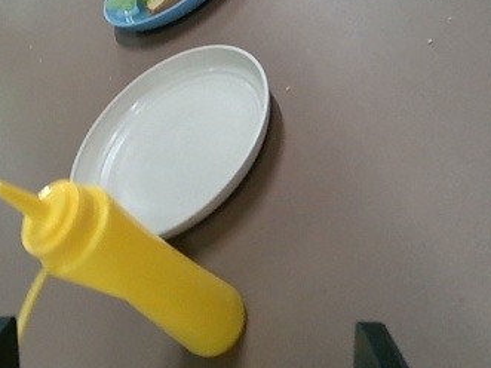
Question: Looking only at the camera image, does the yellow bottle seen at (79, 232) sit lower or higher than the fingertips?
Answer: Higher.

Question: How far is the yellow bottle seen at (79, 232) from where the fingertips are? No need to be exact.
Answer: ~0.11 meters.

